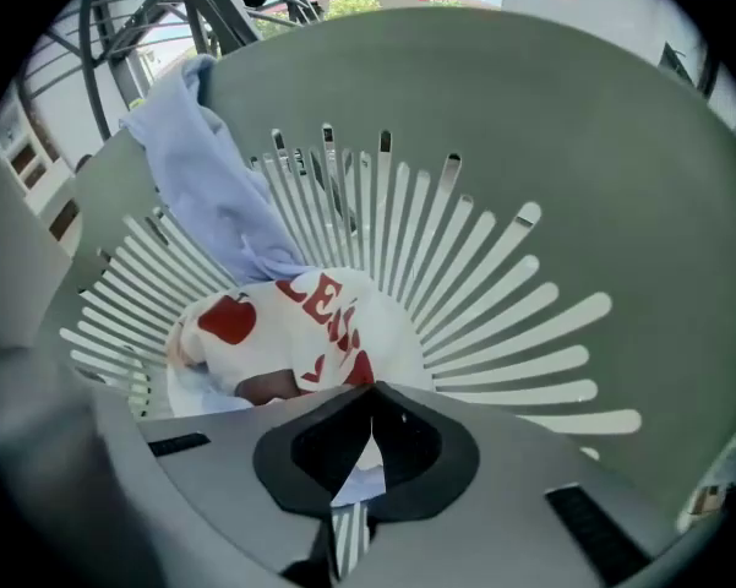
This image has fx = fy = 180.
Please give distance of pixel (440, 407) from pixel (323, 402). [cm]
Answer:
Roughly 5.5 cm.
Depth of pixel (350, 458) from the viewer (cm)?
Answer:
Roughly 8.2 cm.
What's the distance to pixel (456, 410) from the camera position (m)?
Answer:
Roughly 0.069 m.
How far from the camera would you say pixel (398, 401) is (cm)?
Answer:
Roughly 8.3 cm.
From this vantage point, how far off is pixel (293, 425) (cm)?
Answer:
Roughly 6.0 cm.
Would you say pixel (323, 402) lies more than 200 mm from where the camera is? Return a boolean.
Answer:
False
